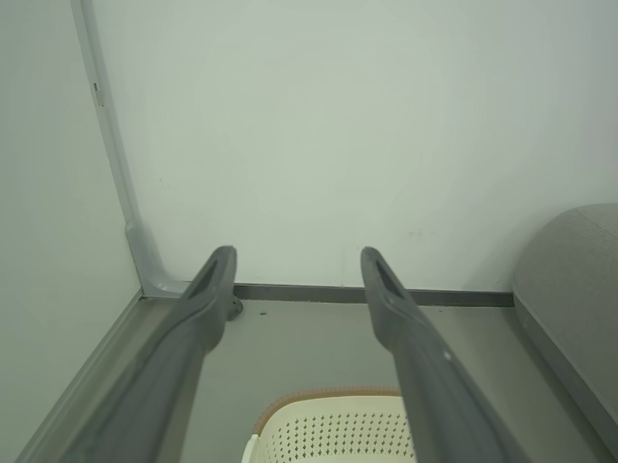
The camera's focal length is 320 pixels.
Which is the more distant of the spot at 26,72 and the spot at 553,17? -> The spot at 553,17
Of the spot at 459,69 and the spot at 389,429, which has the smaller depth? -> The spot at 389,429
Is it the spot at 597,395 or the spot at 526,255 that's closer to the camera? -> The spot at 597,395
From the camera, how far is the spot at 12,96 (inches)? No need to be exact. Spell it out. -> Sixteen inches
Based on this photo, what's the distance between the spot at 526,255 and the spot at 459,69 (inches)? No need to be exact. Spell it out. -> Seventeen inches
